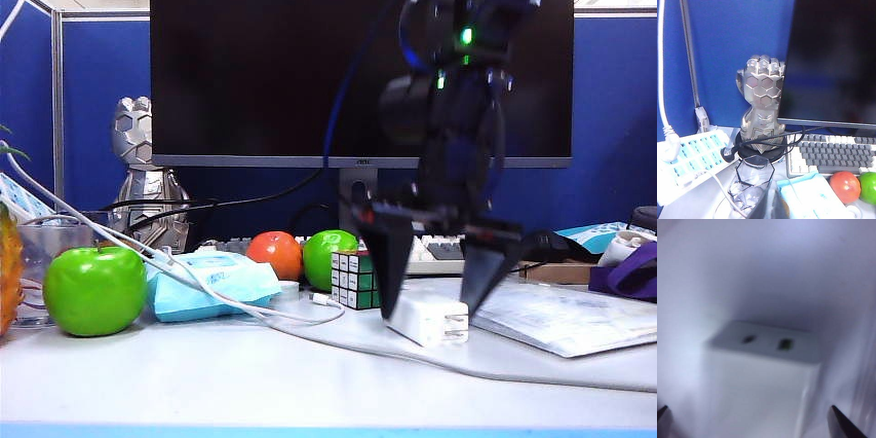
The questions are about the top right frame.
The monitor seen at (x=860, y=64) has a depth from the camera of 40cm.
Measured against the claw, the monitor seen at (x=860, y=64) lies right.
